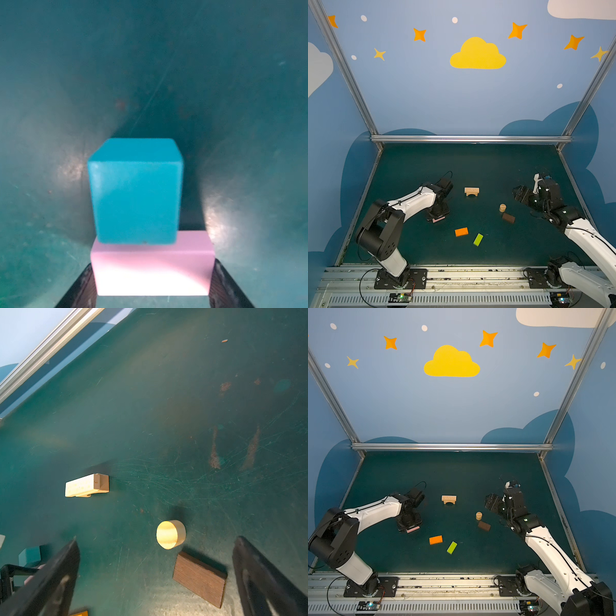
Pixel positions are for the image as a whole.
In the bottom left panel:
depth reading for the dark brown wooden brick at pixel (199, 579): 20.4 centimetres.
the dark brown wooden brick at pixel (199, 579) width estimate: 3.5 centimetres.
